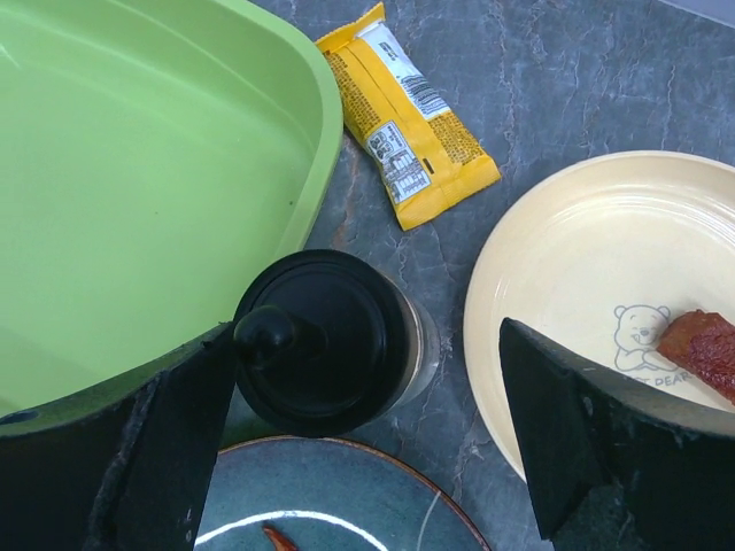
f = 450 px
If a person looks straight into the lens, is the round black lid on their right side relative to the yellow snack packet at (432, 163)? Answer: yes
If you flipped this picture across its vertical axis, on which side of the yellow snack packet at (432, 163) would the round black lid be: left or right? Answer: right
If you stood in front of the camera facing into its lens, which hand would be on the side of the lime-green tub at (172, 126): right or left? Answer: right
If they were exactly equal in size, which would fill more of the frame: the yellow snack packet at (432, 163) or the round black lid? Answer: the round black lid
